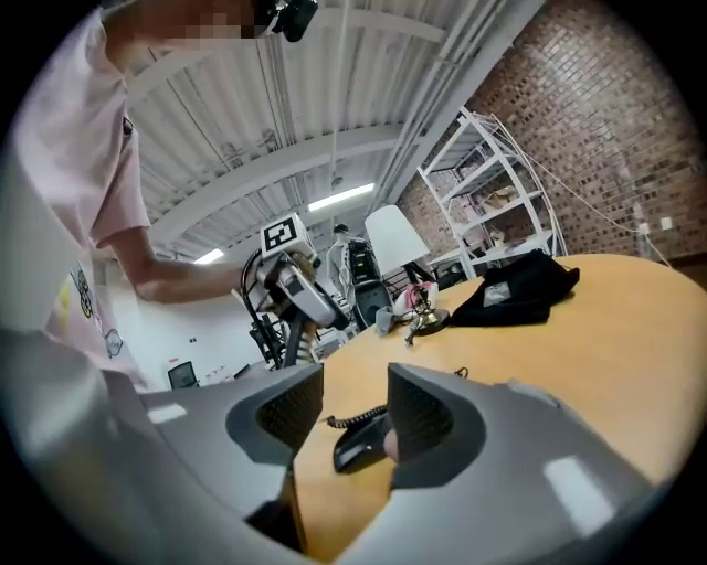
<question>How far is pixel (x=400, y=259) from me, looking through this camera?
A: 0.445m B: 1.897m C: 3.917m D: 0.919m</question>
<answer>A</answer>
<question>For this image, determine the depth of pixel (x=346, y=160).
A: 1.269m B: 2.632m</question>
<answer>B</answer>
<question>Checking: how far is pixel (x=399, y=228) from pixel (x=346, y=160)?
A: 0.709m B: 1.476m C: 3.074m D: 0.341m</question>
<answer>C</answer>
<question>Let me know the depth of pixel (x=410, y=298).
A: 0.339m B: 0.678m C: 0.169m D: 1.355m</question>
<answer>B</answer>
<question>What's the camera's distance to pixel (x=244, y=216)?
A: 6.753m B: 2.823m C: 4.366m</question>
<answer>B</answer>
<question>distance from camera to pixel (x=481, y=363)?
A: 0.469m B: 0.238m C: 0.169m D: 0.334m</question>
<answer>B</answer>
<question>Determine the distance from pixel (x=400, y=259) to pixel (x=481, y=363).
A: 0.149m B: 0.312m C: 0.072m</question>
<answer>B</answer>
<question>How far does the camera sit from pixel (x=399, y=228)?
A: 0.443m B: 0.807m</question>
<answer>A</answer>
